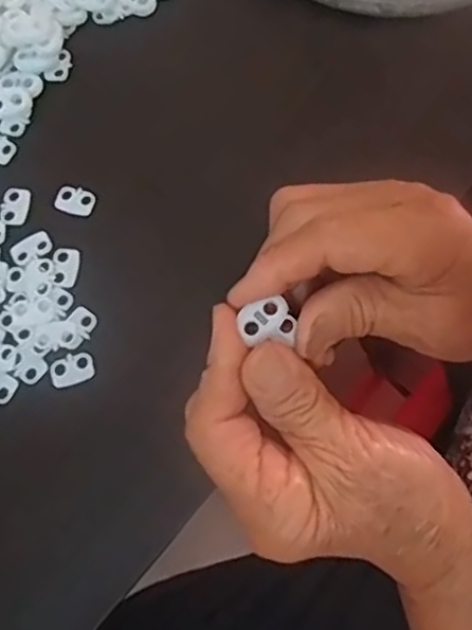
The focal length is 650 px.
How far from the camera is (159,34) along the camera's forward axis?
0.34 metres

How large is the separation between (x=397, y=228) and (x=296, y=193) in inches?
2.11

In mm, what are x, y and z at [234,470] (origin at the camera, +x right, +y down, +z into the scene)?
(1, 51, 233)

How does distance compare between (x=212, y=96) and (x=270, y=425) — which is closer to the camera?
(x=270, y=425)

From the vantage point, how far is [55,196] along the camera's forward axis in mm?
329

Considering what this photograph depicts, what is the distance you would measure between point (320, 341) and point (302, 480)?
4.8cm

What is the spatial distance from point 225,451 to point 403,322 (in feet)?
0.26

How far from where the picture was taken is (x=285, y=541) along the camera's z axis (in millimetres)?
232

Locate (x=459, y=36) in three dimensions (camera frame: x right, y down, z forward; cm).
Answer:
(12.4, -15.4, 33.0)

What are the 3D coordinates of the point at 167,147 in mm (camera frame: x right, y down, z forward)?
(-35, -88, 335)

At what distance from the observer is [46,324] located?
0.32 m

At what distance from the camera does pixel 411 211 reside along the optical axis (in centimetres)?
22.1

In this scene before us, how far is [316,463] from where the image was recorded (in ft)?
0.77

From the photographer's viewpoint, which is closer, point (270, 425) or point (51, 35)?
point (270, 425)

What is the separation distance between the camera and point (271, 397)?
24.0 cm

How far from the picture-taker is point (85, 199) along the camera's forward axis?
1.075ft

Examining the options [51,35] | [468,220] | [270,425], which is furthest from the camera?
[51,35]

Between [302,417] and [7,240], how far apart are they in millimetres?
175

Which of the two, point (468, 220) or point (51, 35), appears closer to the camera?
point (468, 220)

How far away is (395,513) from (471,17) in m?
0.26

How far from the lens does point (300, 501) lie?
0.23 meters

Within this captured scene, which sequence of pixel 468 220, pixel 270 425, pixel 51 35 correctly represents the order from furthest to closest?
pixel 51 35
pixel 270 425
pixel 468 220

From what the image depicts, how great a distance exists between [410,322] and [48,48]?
23.2cm
